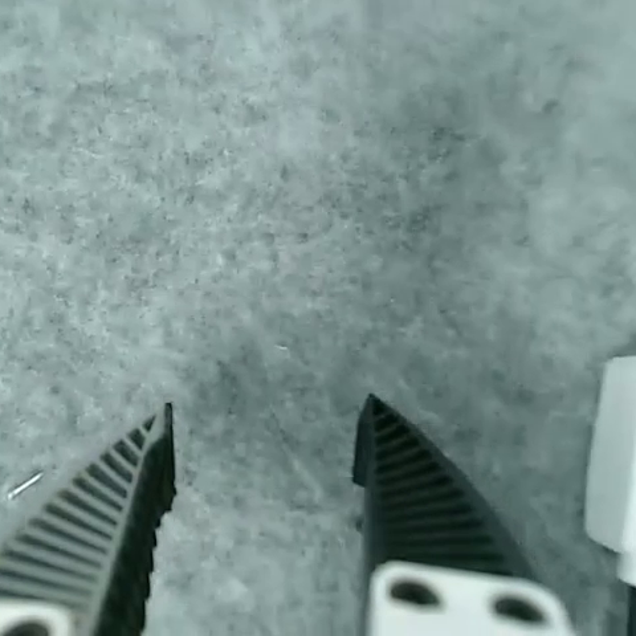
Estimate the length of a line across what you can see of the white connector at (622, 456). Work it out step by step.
Physical size ≈ 5.7 cm
Edge pixels: (622, 357), (622, 579)
Apparent size = 579 − 357 = 222 px
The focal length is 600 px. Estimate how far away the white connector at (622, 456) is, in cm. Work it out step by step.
Distance = focal length × physical size / apparent size = 600 × 5.7 / 222 = 15.4 cm
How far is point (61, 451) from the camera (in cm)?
15.4
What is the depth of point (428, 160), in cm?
16.8
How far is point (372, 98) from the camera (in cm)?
16.8
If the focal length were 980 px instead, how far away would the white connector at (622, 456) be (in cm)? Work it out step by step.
Distance = focal length × physical size / apparent size = 980 × 5.7 / 222 = 25.2 cm
